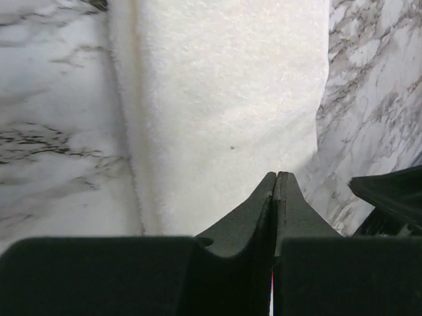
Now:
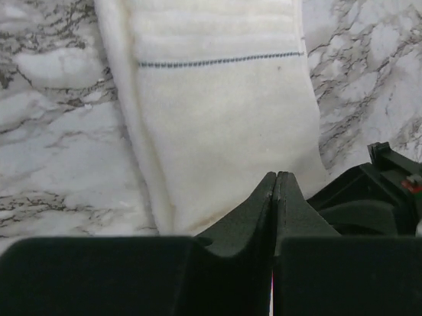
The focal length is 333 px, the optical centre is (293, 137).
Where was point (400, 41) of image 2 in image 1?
[402, 13]
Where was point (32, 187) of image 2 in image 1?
[27, 117]
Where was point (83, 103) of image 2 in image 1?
[109, 7]
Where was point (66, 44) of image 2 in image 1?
out of view
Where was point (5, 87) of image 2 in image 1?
out of view
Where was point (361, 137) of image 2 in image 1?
[354, 105]
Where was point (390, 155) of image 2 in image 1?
moved
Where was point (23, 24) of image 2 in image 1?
out of view
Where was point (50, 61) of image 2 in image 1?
out of view
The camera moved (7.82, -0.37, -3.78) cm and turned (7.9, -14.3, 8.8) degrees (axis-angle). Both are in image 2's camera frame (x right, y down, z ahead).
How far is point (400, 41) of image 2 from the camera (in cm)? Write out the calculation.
In image 1: (402, 13)
Lens distortion: small
With the camera's turn undone = (402, 13) rotated by (-7.9, 14.3, -8.8) degrees = (477, 30)
Parallax in x = 477 − 400 = 77 px
Pixels from centre = 477 − 293 = 184 px
Depth = (focal length × move right − pixels from centre × move ahead) / parallax = (333 × 7.82 − 184 × (-3.78)) / 77 = (2604.06 − (-695.52)) / 77 = 3299.58 / 77 = 42.9 cm
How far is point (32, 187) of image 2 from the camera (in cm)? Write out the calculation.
In image 1: (27, 117)
Lens distortion: small
With the camera's turn undone = (27, 117) rotated by (-7.9, 14.3, -8.8) degrees = (144, 192)
Parallax in x = 144 − 32 = 112 px
Pixels from centre = 144 − 293 = -149 px
Depth = (focal length × move right − pixels from centre × move ahead) / parallax = (333 × 7.82 − (-149) × (-3.78)) / 112 = (2604.06 − 563.22) / 112 = 2040.84 / 112 = 18.2 cm
